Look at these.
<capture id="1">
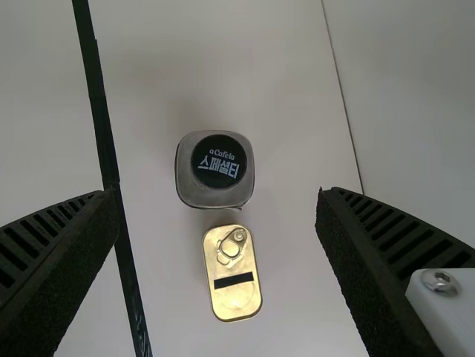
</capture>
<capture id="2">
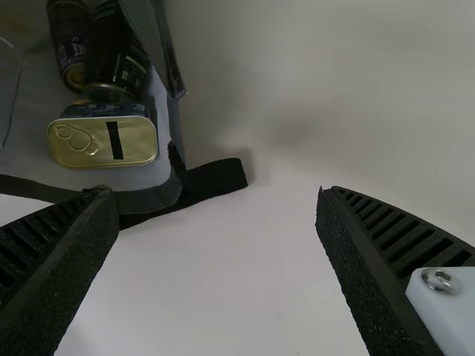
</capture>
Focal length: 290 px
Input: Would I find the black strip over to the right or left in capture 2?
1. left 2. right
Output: 1
